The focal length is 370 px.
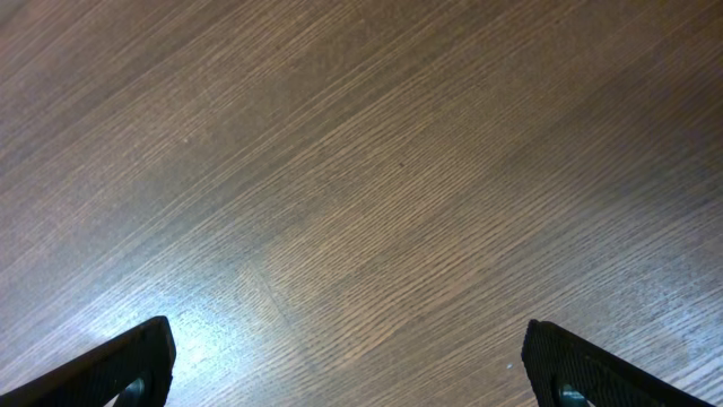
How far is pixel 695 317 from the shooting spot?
226mm

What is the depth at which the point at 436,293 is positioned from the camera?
0.249 m

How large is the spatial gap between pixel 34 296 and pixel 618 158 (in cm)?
44.6

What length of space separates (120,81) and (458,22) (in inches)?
10.31

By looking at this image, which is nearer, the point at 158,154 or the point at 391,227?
the point at 391,227

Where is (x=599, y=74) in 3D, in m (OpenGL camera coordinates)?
(0.158, 0.084, -0.238)

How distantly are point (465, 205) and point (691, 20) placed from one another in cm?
18.3

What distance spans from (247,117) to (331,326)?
16.4 centimetres

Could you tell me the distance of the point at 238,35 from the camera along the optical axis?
0.275 metres

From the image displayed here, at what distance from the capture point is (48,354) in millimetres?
290

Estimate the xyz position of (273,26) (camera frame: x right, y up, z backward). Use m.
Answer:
(-0.063, 0.130, -0.271)

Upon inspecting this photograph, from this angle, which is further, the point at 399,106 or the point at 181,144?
the point at 181,144

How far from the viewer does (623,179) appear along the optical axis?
0.234 meters

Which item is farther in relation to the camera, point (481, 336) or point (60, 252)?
point (60, 252)

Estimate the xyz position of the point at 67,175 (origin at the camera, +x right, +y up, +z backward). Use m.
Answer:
(-0.234, 0.021, -0.292)

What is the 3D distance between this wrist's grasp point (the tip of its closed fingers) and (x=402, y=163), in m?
0.174

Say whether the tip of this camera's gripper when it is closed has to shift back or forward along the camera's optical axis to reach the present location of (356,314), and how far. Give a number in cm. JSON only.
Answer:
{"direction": "forward", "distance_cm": 16.2}

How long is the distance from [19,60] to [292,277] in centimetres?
29.2

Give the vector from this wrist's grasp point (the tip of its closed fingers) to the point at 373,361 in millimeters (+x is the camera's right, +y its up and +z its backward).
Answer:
(11, -76, -159)

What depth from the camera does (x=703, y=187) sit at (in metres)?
0.227

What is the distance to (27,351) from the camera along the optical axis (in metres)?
0.292

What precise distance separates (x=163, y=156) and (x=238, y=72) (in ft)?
0.285

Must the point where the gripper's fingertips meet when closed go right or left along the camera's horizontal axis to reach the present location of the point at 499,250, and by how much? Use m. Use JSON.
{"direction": "right", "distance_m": 0.095}

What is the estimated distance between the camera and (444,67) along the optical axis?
0.253m

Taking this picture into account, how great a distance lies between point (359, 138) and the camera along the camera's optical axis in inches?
10.22
